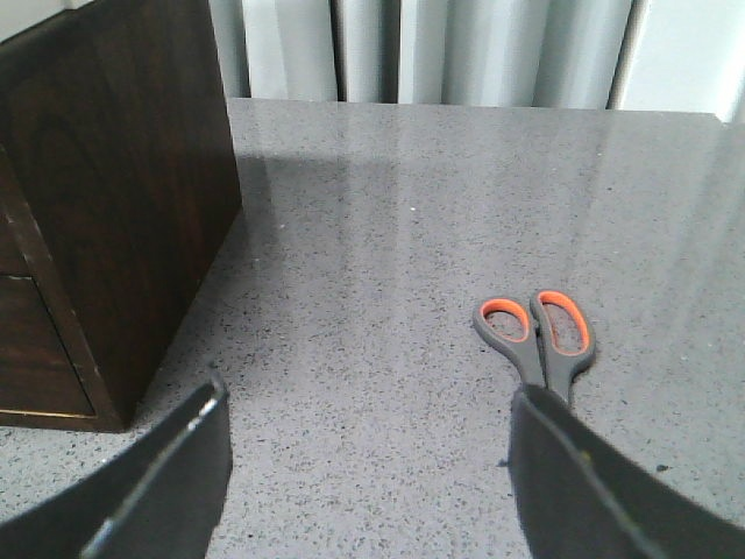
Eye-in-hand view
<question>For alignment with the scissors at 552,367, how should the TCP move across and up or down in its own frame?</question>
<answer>111 millimeters to the right / 112 millimeters down</answer>
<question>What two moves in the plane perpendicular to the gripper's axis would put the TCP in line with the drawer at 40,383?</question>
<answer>175 millimeters to the left / 93 millimeters down</answer>
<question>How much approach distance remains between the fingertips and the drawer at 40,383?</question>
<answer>166 millimeters</answer>
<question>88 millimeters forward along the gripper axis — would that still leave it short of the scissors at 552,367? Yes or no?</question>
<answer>yes</answer>
